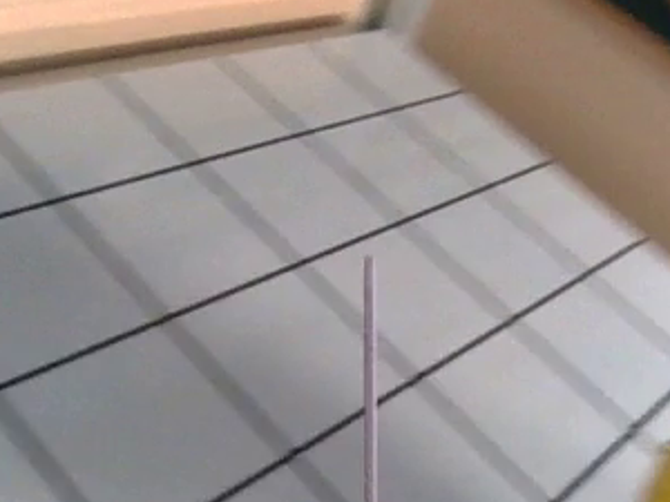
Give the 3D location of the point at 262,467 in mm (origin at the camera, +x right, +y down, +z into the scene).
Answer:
(-34, 102, 409)

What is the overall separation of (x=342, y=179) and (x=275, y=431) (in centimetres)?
23.2

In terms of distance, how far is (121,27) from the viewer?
0.645 meters

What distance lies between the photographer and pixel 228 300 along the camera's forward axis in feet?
1.593

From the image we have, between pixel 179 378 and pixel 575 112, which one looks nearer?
pixel 179 378

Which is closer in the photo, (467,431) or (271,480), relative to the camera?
(271,480)

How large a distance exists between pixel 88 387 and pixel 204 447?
0.202 ft

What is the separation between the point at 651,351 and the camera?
1.924 ft

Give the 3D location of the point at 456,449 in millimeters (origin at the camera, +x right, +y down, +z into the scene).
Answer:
(65, 106, 460)

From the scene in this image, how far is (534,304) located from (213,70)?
0.285m

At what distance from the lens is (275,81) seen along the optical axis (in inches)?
26.67

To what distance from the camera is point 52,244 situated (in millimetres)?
472

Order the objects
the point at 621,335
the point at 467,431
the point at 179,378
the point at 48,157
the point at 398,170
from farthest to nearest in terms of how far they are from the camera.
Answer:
the point at 398,170
the point at 621,335
the point at 48,157
the point at 467,431
the point at 179,378

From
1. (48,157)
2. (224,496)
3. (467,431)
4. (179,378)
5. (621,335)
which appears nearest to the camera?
(224,496)

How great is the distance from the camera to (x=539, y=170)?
2.356 feet

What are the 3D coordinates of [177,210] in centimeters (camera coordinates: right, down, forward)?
(-9.2, -2.3, 52.7)

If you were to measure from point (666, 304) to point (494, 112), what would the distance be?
0.254 meters

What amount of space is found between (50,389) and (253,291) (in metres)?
0.135

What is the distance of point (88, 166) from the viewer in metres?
0.529

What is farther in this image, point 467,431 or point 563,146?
point 563,146

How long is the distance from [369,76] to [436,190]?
0.143m

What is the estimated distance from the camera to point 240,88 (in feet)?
2.138

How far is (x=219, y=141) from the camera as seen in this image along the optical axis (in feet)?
1.948
